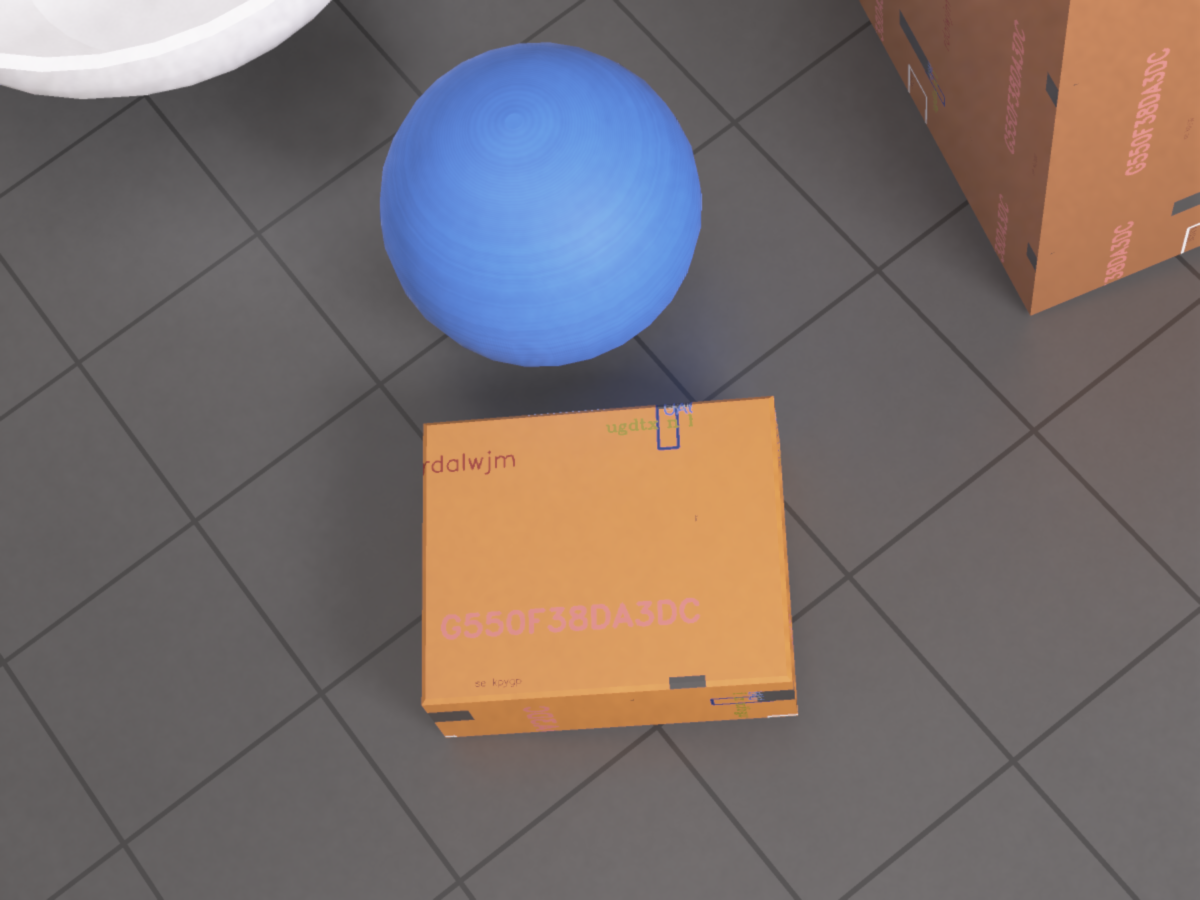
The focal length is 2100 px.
**Question:** Which one's further back, the surface at (369, 209) or the ball at (540, 204)?
**Answer:** The surface at (369, 209).

**Question:** Tell me by how much the surface at (370, 263) is farther from the camera than the box at (605, 569). Use inches.
**Answer:** 2.1 inches.

**Question:** depth of the surface at (746, 435)
Use inches.
**Answer:** 14.0 inches.

